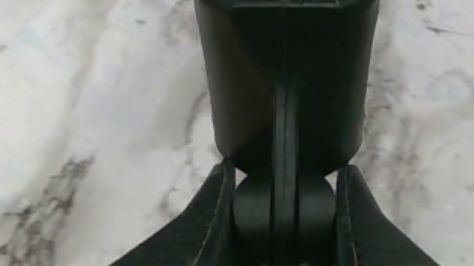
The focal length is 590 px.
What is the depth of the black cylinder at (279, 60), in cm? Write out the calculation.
True size ~ 3.5 cm
Edge pixels: (205, 62), (368, 59)
Apparent size = sqrt((368 - 205)**2 + (62 - 59)**2) = 163 px
Depth = focal length * true size / apparent size = 590 * 3.5 / 163 = 12.7 cm
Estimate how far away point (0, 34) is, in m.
0.316
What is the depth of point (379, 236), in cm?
9.8
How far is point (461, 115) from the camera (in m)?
0.325
